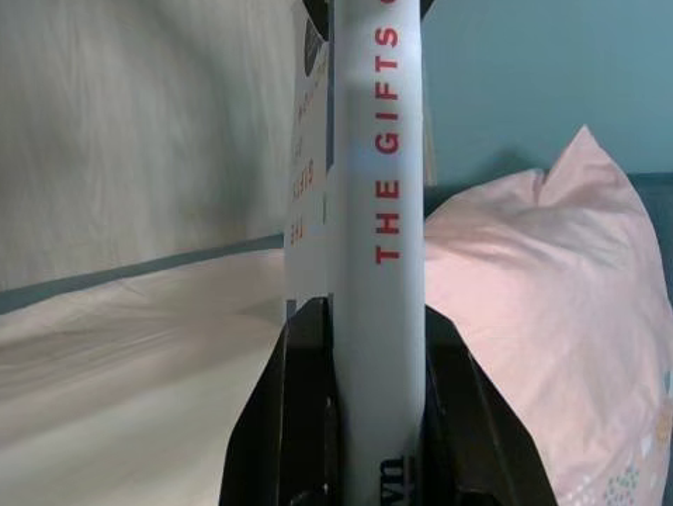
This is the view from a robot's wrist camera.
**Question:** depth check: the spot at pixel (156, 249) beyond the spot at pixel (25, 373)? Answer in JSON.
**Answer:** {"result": true}

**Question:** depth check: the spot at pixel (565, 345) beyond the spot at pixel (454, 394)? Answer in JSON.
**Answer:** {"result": true}

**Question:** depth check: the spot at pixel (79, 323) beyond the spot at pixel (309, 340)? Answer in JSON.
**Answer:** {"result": true}

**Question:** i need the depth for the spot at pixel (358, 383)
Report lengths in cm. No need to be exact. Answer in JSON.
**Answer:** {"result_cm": 7}

